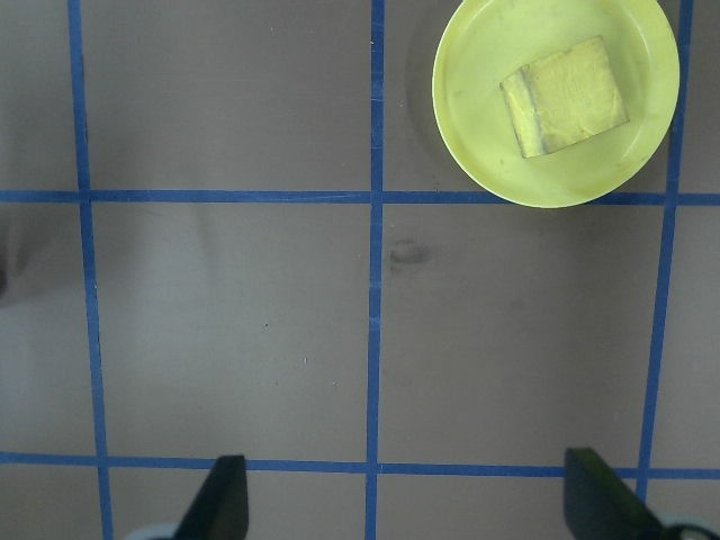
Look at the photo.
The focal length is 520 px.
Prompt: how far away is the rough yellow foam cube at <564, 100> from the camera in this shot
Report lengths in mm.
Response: About 347 millimeters from the camera.

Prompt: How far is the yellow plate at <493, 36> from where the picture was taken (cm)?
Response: I'd say 39.8 centimeters.

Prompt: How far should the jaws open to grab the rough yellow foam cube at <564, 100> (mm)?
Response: Roughly 74 millimeters.

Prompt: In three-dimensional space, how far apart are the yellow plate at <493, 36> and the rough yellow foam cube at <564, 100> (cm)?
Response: Roughly 9.1 centimeters.

